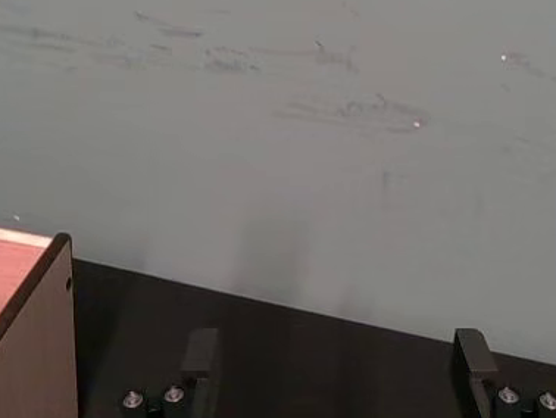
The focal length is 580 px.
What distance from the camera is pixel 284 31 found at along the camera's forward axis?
328mm

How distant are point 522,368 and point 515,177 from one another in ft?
0.465

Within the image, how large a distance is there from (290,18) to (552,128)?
0.552 feet

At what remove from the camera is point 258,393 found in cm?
35.7

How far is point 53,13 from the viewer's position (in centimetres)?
34.5

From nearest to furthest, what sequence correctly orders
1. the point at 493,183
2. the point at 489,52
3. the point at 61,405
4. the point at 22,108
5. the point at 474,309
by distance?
the point at 61,405 → the point at 489,52 → the point at 493,183 → the point at 22,108 → the point at 474,309

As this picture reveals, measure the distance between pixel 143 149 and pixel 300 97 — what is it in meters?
0.114

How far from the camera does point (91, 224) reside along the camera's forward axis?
0.433 metres

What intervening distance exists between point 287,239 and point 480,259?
0.134 metres

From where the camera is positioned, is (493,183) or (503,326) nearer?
(493,183)

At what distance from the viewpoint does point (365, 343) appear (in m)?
0.400

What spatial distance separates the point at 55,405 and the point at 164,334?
0.383 ft

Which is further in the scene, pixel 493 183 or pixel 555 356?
pixel 555 356

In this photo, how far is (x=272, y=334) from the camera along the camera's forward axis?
0.395 m

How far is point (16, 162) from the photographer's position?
413 mm

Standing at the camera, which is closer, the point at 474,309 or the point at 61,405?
the point at 61,405

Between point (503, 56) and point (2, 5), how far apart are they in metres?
0.298

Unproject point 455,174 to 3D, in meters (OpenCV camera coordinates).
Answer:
(0.113, -0.022, 0.362)

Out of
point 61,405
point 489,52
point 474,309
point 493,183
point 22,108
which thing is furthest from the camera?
point 474,309

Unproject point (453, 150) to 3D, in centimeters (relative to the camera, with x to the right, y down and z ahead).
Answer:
(10.9, -3.6, 35.3)

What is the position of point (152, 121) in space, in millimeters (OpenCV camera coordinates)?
(-81, -57, 376)

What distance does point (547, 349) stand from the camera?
1.419ft

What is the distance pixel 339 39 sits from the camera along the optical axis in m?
0.325
